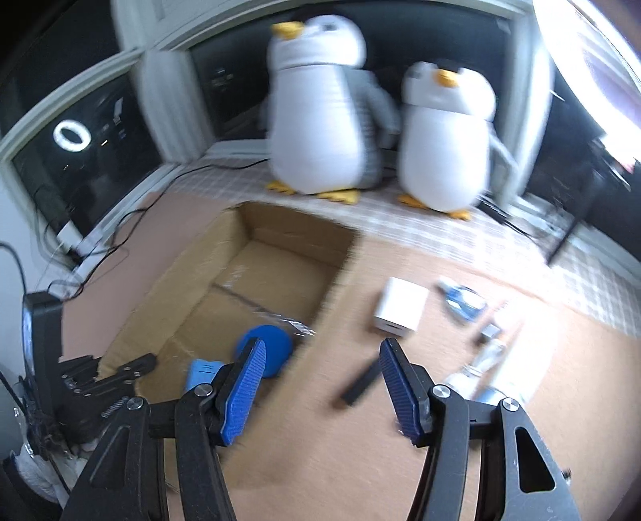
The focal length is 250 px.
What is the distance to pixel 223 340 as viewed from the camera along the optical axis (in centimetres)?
23.3

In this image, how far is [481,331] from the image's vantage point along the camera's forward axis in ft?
0.643

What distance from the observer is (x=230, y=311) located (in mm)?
252

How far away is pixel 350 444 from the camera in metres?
0.169

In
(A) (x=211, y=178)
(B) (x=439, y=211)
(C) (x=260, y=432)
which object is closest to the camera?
(C) (x=260, y=432)

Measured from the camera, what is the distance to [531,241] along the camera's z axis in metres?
0.268

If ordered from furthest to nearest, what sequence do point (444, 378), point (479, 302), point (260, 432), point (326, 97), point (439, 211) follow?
point (439, 211)
point (326, 97)
point (479, 302)
point (444, 378)
point (260, 432)

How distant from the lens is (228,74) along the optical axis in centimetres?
37.2

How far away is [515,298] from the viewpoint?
0.725ft

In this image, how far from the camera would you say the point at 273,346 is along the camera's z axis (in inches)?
8.21

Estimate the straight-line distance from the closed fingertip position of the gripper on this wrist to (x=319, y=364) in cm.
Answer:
9.4

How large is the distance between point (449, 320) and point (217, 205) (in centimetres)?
38.5

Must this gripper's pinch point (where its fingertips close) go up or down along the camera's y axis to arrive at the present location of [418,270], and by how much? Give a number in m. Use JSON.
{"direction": "up", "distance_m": 0.045}

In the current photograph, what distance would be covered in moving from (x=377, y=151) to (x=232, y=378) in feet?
1.082

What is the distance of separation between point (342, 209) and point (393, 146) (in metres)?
0.126

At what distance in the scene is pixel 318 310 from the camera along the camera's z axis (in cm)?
23.9

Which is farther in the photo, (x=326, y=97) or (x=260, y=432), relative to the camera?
(x=326, y=97)

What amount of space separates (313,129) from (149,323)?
11.76 inches

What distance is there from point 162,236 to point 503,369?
0.509 meters

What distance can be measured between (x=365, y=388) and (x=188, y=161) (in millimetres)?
671

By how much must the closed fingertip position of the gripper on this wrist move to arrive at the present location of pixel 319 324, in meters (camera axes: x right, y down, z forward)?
(-0.003, -0.005, 0.039)

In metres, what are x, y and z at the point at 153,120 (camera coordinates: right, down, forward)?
(-0.429, -0.401, 0.422)

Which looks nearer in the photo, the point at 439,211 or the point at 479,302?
the point at 479,302

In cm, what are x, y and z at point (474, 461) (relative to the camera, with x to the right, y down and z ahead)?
(13.2, 15.8, 13.7)

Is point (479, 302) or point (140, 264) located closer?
point (479, 302)

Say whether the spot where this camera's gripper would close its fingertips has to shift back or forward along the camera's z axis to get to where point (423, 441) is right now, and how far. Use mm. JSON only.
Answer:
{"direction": "back", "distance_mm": 72}

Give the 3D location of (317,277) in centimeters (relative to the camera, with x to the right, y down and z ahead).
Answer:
(-0.5, -0.1, 26.2)
